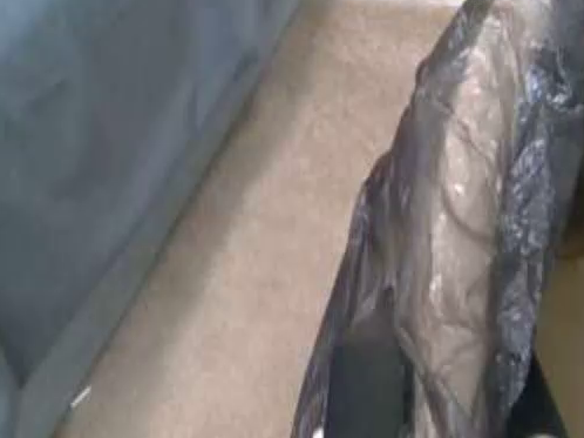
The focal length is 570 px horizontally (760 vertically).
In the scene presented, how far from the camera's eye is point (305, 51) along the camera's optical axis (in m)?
0.939

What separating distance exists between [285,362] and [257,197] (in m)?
0.204

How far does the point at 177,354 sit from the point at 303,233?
184 mm

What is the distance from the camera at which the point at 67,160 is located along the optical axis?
0.497 meters

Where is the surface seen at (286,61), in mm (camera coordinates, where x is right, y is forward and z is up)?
(-5, 928, 178)

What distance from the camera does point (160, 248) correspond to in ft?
2.340

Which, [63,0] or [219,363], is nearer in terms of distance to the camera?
[63,0]

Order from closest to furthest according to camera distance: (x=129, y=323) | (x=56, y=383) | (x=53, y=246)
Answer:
(x=53, y=246) → (x=56, y=383) → (x=129, y=323)

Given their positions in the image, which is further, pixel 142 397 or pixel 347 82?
pixel 347 82

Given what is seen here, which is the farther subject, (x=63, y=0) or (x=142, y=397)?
(x=142, y=397)

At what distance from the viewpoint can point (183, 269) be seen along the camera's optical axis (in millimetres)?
713

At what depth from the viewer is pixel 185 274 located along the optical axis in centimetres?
71.0

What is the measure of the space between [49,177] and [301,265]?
0.962ft

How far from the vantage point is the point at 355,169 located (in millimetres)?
770

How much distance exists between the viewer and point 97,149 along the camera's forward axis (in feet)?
1.722

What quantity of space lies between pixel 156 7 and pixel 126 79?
6.5cm

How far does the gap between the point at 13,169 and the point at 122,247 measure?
136 mm

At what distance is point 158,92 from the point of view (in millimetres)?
592

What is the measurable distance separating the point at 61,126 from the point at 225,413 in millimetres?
252

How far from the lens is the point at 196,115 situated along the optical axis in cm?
64.6

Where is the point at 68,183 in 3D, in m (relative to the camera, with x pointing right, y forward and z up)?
(-0.177, 0.498, 0.019)

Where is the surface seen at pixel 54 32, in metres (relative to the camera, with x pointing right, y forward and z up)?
(-0.177, 0.480, 0.103)

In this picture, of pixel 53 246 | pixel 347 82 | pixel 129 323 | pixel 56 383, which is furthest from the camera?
pixel 347 82
